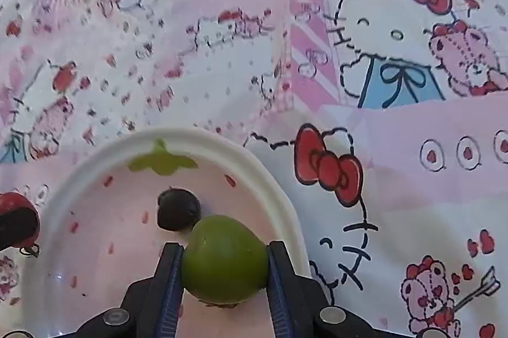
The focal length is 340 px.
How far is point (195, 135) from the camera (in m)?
0.209
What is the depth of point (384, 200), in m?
0.155
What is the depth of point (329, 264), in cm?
16.2
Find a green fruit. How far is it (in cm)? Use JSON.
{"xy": [224, 268], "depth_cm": 10.7}
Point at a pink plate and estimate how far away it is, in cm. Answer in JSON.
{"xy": [101, 241], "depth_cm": 23.1}
